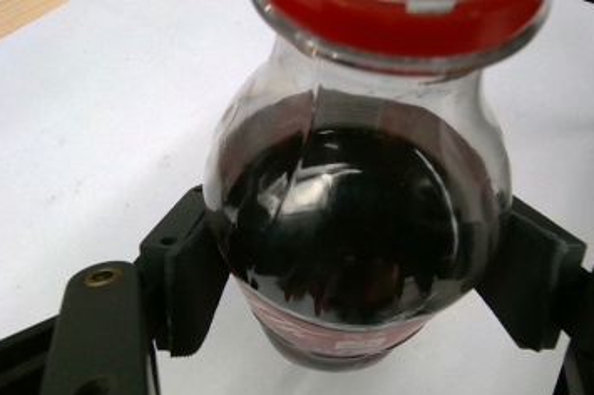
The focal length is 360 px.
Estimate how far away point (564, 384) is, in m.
0.20
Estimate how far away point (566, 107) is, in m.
0.30
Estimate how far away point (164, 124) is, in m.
0.28
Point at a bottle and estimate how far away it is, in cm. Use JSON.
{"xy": [358, 179], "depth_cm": 6.6}
